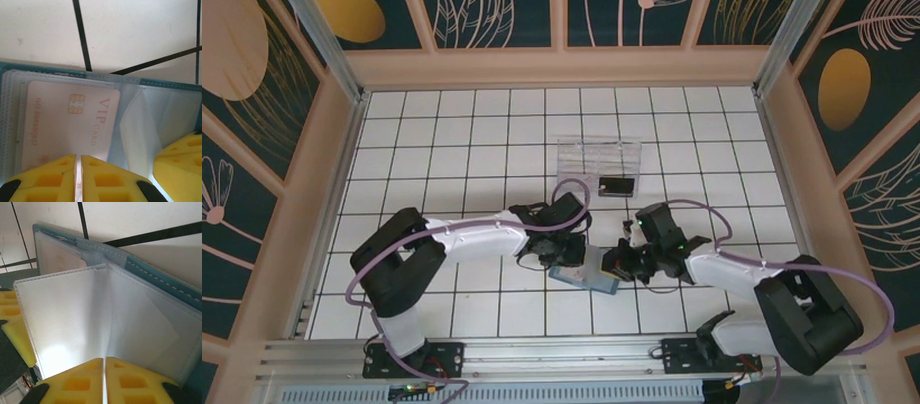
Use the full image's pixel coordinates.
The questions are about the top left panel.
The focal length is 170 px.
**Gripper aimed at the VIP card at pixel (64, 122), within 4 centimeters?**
Yes

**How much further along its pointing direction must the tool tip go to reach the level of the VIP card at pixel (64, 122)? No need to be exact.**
1 centimeter

